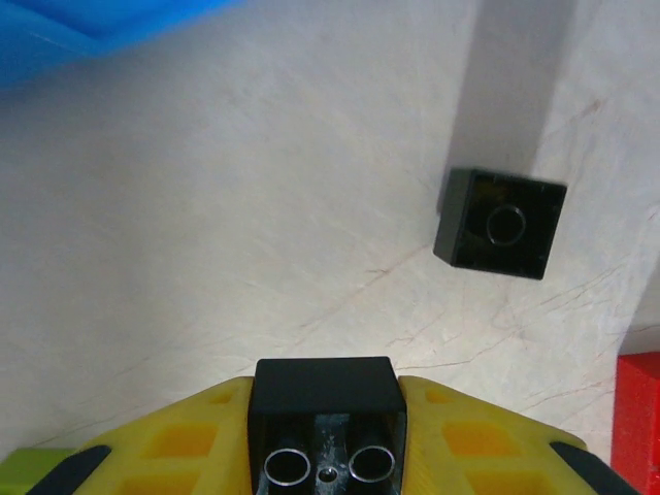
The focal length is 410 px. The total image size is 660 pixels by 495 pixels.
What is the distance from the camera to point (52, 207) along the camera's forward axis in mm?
140

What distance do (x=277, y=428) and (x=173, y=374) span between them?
94 mm

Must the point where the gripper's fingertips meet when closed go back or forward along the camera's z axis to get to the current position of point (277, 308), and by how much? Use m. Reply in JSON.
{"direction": "forward", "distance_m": 0.059}

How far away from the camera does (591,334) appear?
16.1 cm

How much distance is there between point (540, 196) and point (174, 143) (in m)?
0.121

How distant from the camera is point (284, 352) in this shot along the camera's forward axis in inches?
6.11

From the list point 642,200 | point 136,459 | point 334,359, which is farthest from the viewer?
point 642,200

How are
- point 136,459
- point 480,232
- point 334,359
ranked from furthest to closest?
point 480,232, point 334,359, point 136,459

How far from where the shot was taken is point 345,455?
0.253ft

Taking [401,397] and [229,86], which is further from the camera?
[229,86]

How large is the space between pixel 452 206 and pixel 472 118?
35mm

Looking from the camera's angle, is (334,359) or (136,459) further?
(334,359)

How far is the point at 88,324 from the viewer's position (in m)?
0.149

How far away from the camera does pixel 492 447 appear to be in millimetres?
69

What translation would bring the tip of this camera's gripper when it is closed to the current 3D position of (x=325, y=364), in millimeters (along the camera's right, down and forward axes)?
(-1, -9, -1)

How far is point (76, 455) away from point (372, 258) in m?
0.109

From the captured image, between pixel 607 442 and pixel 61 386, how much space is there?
0.737 feet

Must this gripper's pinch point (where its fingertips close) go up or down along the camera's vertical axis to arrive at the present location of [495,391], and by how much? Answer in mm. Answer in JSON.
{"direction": "down", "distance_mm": 23}

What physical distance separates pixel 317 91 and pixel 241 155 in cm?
3.4

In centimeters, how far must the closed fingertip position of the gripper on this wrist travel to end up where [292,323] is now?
6.2

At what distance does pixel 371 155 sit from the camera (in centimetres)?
14.3

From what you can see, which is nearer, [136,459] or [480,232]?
[136,459]

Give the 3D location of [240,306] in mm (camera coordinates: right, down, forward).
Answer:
(-31, 22, 151)

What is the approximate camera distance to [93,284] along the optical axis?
0.479 feet

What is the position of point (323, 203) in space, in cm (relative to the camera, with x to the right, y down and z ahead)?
(0.0, -1.6, 14.5)

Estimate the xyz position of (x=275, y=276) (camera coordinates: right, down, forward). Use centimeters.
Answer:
(-1.8, 1.0, 14.9)

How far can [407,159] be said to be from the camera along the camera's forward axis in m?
0.144
